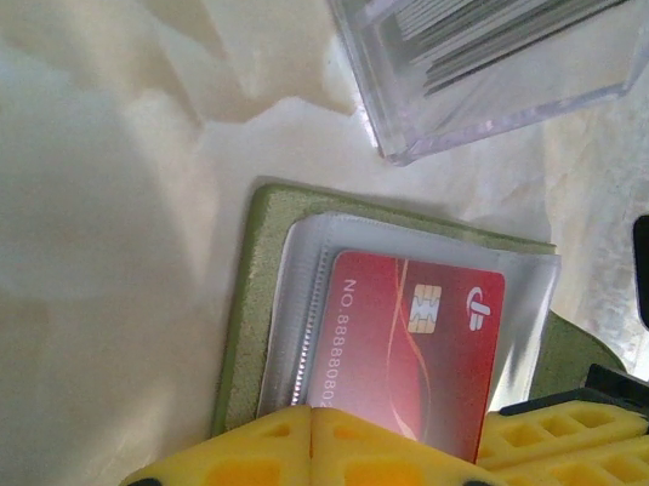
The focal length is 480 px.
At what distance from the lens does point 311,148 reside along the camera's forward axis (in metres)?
0.090

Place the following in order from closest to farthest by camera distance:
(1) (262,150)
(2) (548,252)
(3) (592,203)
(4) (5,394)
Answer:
(4) (5,394)
(1) (262,150)
(2) (548,252)
(3) (592,203)

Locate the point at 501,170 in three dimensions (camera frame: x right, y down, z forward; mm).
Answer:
(55, -22, 150)

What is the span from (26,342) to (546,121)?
166mm

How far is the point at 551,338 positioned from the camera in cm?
19.4

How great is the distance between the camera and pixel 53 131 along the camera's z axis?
58mm

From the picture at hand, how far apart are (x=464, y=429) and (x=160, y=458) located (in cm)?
7.9

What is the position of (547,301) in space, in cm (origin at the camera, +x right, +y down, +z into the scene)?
(8.5, 2.2, 18.4)

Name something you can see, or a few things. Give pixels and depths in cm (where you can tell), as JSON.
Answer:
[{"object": "clear plastic box", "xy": [510, 95]}, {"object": "table", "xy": [73, 266], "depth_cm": 6.3}, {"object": "red credit card", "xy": [413, 350], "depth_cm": 10.6}, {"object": "card holder", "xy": [246, 314], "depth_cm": 8.3}]

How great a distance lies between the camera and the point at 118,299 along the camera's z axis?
0.224ft

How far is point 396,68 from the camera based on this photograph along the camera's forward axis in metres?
0.091

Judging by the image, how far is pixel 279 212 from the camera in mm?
85

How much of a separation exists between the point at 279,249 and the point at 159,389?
0.102 feet

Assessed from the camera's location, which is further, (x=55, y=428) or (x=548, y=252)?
(x=548, y=252)

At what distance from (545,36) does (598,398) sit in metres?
0.127

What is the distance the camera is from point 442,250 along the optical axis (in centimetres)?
11.3

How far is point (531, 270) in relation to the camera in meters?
0.165

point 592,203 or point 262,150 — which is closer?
point 262,150
